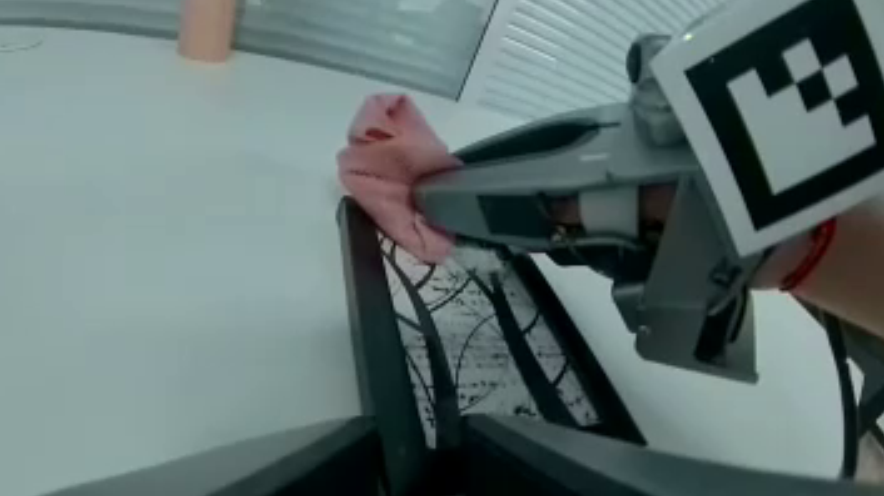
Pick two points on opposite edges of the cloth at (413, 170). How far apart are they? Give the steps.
True size: about 5.0 cm
Endpoints: (371, 213), (441, 142)
Size in the image = sqrt((441 - 371)^2 + (213 - 142)^2) = 100 px
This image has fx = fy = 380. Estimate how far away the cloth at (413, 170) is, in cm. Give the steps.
Distance from the camera = focal length * true size / size in the image = 380 * 5.0 / 100 = 19.0 cm
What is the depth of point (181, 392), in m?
0.103
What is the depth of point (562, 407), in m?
0.138
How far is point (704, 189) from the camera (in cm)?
8.9
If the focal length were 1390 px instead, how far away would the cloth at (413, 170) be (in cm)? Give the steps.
Distance from the camera = focal length * true size / size in the image = 1390 * 5.0 / 100 = 69.5 cm
